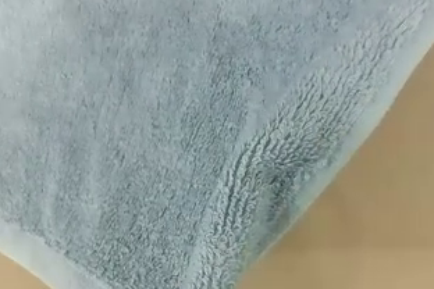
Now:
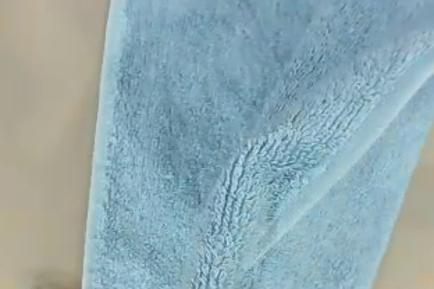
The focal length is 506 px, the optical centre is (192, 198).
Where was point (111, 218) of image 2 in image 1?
out of view
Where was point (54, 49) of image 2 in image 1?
out of view
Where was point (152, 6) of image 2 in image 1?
out of view
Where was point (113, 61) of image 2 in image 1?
out of view
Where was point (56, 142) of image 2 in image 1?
out of view
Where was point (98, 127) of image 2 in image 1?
out of view
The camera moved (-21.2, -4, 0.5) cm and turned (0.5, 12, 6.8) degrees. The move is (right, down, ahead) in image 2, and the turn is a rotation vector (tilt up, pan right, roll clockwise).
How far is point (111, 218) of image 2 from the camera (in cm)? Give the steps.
Same point in image 1: out of view, so can't triangulate
Depth by eye ≈ 25.2 cm
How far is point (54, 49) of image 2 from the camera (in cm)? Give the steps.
Same point in image 1: out of view, so can't triangulate
Depth by eye ≈ 22.7 cm
